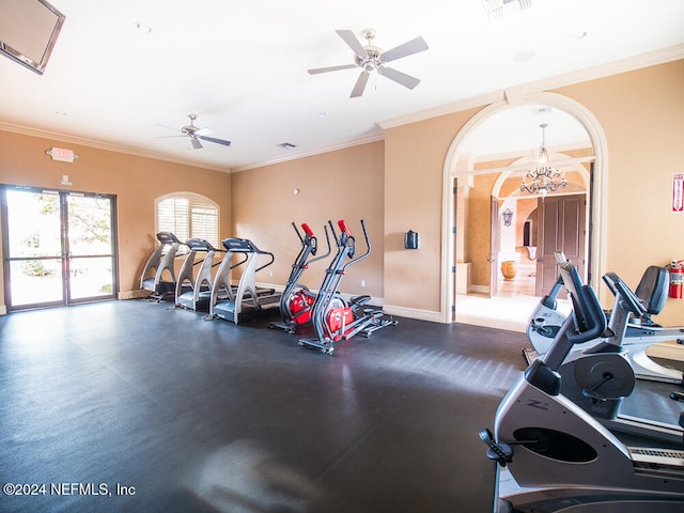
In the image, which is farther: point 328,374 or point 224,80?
point 224,80

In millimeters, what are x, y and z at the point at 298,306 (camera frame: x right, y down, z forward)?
(-680, 781, 4855)

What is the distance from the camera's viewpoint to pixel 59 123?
562 cm

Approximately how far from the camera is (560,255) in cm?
187

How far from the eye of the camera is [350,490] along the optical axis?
1707 mm

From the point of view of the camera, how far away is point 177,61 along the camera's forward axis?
3.68 metres

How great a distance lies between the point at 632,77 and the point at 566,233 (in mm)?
4022

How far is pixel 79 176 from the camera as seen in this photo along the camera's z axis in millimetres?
6414

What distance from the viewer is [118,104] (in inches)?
190

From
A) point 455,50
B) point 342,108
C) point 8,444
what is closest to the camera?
point 8,444

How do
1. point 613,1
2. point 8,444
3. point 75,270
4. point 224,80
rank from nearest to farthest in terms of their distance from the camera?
point 8,444 < point 613,1 < point 224,80 < point 75,270

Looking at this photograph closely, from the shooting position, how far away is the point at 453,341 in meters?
4.21

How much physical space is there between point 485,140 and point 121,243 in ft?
27.3

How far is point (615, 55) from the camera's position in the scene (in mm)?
3604

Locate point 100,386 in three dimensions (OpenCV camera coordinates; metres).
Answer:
(-2.27, 1.22, 2.91)

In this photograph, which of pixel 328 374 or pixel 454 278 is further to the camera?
pixel 454 278

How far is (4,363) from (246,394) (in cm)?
294

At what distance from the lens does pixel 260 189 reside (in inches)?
336

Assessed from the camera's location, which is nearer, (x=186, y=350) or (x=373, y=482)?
(x=373, y=482)

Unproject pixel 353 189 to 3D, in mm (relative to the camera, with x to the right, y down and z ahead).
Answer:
(243, -1446, 6688)

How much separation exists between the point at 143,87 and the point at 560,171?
8.87 metres

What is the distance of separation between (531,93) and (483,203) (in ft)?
13.5

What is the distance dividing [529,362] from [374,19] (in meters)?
3.93
